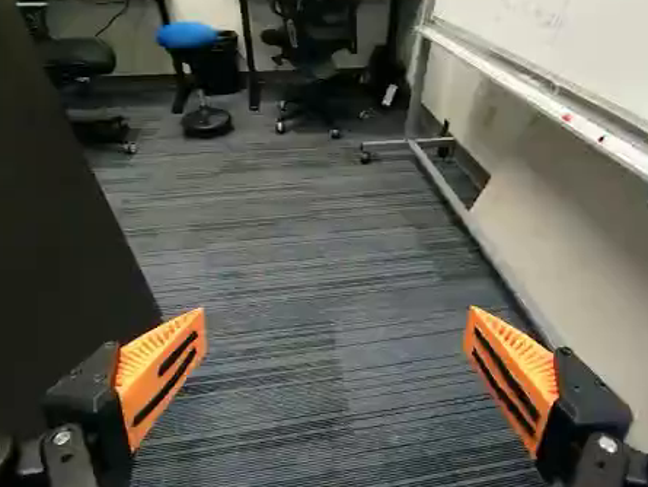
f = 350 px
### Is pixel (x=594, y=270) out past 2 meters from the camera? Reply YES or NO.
NO

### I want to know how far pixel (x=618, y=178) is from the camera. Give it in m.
0.874 meters from the camera.

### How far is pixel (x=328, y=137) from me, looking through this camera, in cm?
Maybe 221.7 centimeters.

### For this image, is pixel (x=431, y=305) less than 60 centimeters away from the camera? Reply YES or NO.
NO

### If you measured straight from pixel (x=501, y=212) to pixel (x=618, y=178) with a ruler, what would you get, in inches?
It's about 19.2 inches.

